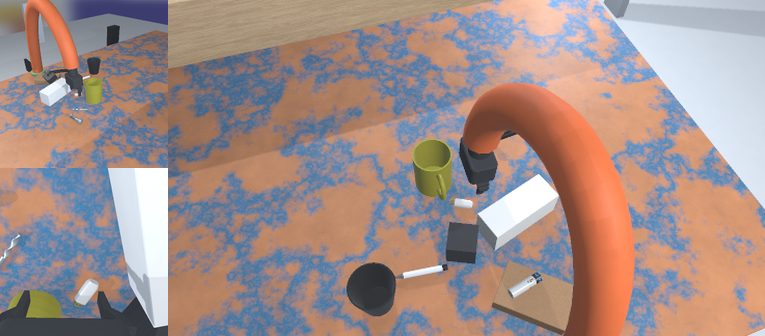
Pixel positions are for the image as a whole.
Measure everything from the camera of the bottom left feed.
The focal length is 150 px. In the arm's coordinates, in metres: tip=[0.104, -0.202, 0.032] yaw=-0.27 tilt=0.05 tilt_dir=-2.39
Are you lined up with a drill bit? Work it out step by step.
Drill bit: at (6, 254)
Going straight down, the gripper lands at: (65, 269)
Gap right in the picture ≈ -0.072 m
Gap up in the picture ≈ 0.024 m
Picture right, in the arm's axes = (cos(yaw), sin(yaw)) = (cos(-0.27), sin(-0.27)) = (0.964, -0.267)
Picture up, in the arm's axes = (-sin(yaw), cos(yaw)) = (0.267, 0.964)
Move = gap right · picture right + gap up · picture up = -0.072 · (0.964, -0.267) + 0.024 · (0.267, 0.964) = (-0.063, 0.042) m
New position = tip + move = (0.104, -0.202) + (-0.063, 0.042) = (0.041, -0.160) m
Distance to move = √((-0.063)² + 0.042²) = 0.076 m
Lined up (within 0.02 m)? 0.076 ≥ 0.02, so no
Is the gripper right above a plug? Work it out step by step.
Plug: at (85, 292)
Going straight down, the gripper lands at: (65, 269)
Gap right in the picture ≈ 0.028 m
Gap up in the picture ≈ -0.027 m
Picture right, in the arm's axes = (cos(yaw), sin(yaw)) = (cos(-0.27), sin(-0.27)) = (0.964, -0.267)
Picture up, in the arm's axes = (-sin(yaw), cos(yaw)) = (0.267, 0.964)
Move = gap right · picture right + gap up · picture up = 0.028 · (0.964, -0.267) + (-0.027) · (0.267, 0.964) = (0.020, -0.034) m
New position = tip + move = (0.104, -0.202) + (0.020, -0.034) = (0.124, -0.236) m
Distance to move = √(0.020² + (-0.034)²) = 0.039 m
Lined up (within 0.02 m)? 0.039 ≥ 0.02, so no
